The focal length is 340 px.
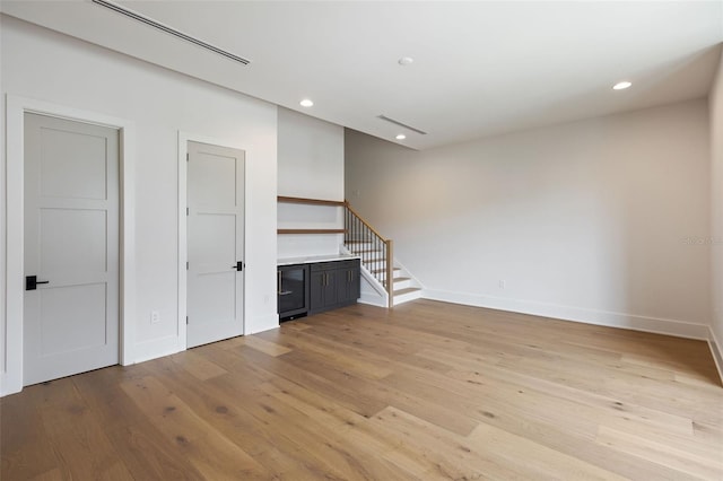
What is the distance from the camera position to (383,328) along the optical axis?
4.71 m

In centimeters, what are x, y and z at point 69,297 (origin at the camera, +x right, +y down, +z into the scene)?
(-265, 52, 309)

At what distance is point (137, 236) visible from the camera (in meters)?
3.43

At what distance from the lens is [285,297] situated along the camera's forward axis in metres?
5.01

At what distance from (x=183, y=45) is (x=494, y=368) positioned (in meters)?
4.14

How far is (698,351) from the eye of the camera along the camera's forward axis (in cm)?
382

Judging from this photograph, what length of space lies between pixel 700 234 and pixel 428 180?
4003 mm

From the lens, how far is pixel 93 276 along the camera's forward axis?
3217 mm

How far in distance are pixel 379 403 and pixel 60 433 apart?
85.3 inches

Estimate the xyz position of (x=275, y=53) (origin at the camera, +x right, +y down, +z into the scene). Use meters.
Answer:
(-0.78, -1.70, 3.10)

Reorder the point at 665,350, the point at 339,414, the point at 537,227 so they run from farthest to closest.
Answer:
the point at 537,227 > the point at 665,350 > the point at 339,414

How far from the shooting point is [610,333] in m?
4.49

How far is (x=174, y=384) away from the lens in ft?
9.76

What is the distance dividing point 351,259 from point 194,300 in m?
2.80

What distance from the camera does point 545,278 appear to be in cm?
539

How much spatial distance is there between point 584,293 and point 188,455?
5277mm

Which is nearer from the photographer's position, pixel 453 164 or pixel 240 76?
pixel 240 76

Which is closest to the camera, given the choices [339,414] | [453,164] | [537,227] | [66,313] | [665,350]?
[339,414]

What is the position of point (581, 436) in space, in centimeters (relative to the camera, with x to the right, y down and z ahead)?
(145, 129, 225)

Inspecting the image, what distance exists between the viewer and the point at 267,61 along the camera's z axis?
10.7 feet

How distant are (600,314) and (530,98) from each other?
3.19 meters

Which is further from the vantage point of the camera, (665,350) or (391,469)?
(665,350)

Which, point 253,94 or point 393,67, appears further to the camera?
point 253,94
